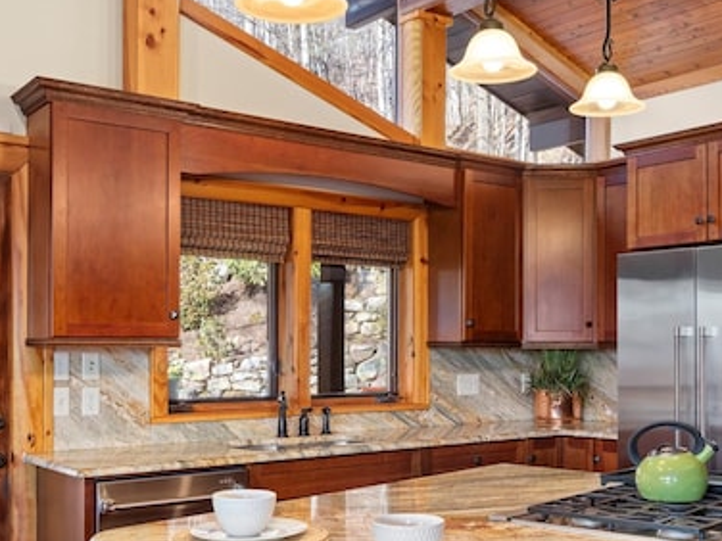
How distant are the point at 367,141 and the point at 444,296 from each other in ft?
3.32

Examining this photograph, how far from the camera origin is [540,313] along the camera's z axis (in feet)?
16.8

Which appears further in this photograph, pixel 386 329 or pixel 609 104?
pixel 386 329

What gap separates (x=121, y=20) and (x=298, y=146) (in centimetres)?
95

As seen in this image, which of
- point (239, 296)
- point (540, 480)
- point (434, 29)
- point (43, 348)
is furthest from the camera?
point (434, 29)

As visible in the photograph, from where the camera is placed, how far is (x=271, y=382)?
4.65 m

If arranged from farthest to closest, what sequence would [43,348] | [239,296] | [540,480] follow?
[239,296] → [43,348] → [540,480]

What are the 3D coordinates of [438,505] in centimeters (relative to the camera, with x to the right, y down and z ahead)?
(21, 63, 237)

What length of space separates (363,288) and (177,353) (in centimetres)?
120

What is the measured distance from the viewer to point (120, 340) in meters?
3.73

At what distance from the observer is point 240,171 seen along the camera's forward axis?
4.18 metres

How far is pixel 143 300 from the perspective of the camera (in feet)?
12.4

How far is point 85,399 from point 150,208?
89 centimetres

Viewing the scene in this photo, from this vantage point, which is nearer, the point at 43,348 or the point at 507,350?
the point at 43,348

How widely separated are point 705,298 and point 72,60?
118 inches

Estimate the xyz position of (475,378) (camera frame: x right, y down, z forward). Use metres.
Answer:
(0.69, 0.65, 5.36)

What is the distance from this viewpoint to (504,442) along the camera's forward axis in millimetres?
4666

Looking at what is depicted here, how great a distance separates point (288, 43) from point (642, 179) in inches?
75.8

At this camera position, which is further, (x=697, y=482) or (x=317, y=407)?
(x=317, y=407)

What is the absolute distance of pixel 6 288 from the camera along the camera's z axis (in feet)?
12.6

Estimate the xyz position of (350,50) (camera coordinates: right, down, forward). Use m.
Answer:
(-0.05, -1.21, 5.13)

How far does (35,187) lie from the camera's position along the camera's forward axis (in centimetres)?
378

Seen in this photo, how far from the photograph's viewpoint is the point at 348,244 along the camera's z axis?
16.0 feet
